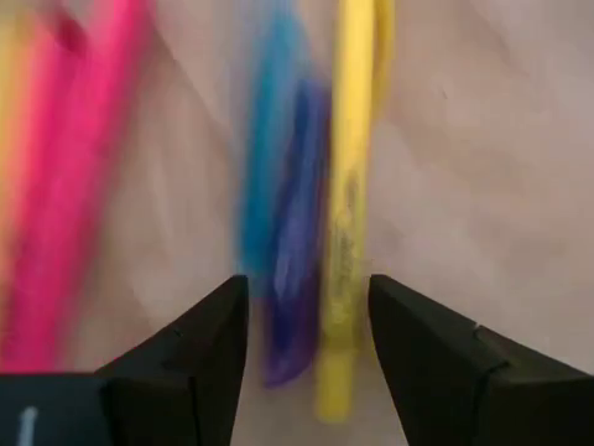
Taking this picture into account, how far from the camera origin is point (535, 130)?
0.118m

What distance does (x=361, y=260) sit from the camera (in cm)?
11.1

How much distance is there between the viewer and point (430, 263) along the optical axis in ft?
0.370

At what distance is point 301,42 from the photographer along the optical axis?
0.121 meters

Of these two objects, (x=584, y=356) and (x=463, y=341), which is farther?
(x=584, y=356)

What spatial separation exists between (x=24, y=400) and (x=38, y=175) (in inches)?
3.72

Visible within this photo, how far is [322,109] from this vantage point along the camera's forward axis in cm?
11.6

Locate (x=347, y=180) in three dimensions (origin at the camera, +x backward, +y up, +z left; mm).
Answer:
(-107, 11, -13)

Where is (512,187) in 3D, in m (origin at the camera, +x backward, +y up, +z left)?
(-0.116, 0.010, -0.061)

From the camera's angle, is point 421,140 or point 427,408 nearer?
point 427,408

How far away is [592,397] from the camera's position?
0.043 m

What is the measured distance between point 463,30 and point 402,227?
0.207 ft

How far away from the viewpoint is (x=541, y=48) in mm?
122

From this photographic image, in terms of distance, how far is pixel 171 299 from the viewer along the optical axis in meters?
0.112

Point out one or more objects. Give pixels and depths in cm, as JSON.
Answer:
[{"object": "yellow marker", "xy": [347, 212], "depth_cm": 10.7}]

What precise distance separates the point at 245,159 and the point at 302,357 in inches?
2.28

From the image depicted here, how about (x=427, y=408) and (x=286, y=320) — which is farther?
(x=286, y=320)

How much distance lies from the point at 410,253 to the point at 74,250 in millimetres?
94
